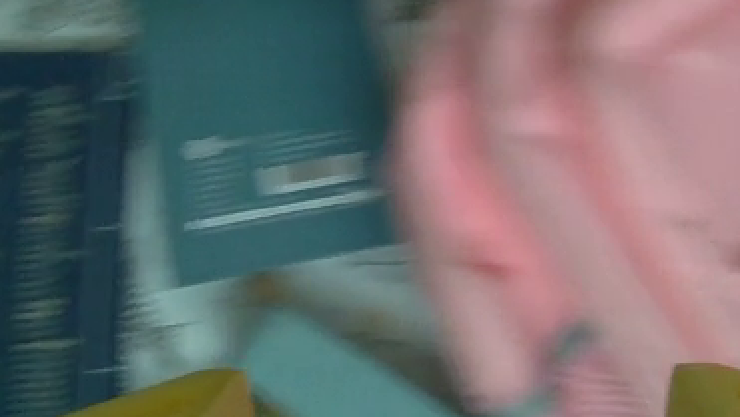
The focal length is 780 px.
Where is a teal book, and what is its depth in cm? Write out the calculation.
Pixel: (260, 106)
Edge pixels: (143, 99), (379, 60)
Span in pixels = sqrt((379 - 143)^2 + (99 - 60)^2) = 239 px
Physical span: about 8.9 cm
Distance = focal length * physical span / span in pixels = 780 * 8.9 / 239 = 29.0 cm
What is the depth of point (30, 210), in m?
0.275
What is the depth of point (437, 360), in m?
0.291
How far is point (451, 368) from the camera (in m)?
0.291
